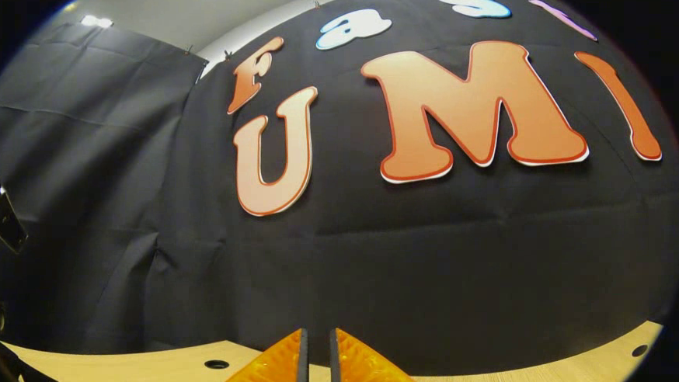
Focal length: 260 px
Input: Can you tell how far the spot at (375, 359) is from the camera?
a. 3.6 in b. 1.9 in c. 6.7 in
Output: a.
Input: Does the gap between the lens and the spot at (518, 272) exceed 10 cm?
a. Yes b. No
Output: a.
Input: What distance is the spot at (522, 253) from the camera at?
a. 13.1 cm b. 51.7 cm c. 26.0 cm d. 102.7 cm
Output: c.
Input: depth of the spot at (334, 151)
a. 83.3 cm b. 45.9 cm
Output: b.
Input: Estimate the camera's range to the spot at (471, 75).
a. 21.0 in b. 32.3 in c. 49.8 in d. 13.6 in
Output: d.
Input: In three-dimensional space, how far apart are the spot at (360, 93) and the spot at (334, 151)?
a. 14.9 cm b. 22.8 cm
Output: a.
